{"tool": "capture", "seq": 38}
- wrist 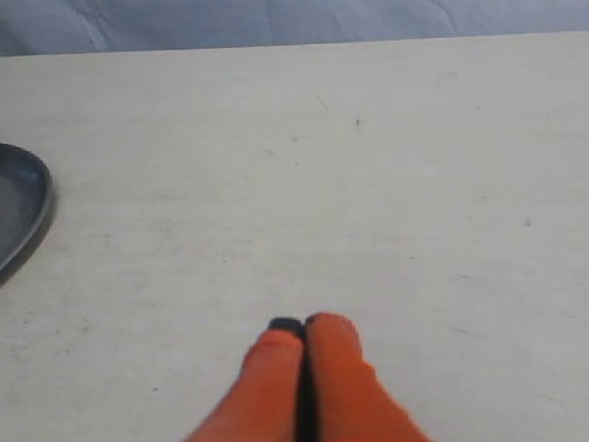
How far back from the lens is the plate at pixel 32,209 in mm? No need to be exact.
464mm
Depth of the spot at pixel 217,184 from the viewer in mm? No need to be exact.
467mm
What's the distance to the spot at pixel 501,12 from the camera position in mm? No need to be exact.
703mm
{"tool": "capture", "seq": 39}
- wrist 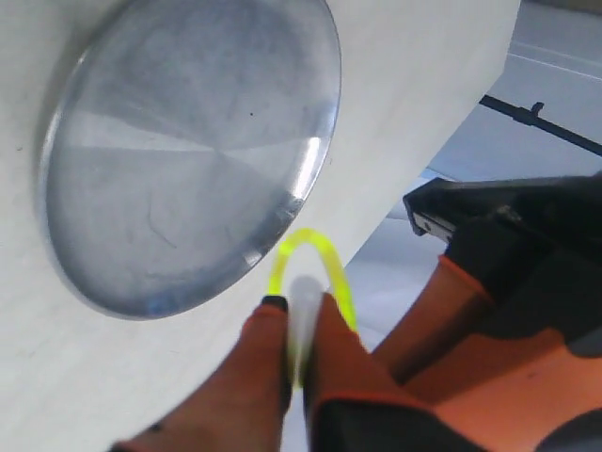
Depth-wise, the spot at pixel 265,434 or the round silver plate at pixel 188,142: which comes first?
The spot at pixel 265,434
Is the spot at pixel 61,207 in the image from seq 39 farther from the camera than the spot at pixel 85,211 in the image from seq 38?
Nope
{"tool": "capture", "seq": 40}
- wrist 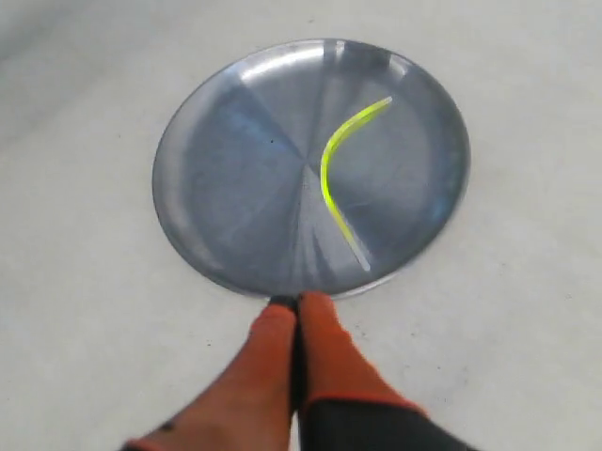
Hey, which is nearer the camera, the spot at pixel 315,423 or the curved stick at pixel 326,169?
The spot at pixel 315,423
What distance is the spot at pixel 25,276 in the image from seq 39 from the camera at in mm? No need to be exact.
257mm
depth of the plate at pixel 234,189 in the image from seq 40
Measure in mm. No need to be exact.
391mm
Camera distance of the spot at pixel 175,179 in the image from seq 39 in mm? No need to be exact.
313mm
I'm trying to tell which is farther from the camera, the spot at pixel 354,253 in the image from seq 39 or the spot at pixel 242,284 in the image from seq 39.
The spot at pixel 354,253 in the image from seq 39
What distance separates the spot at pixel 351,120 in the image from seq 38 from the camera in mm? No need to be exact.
513mm
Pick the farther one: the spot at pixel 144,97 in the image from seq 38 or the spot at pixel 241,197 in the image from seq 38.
The spot at pixel 144,97 in the image from seq 38
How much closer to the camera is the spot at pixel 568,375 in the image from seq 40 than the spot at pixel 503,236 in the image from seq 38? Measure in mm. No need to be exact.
90mm
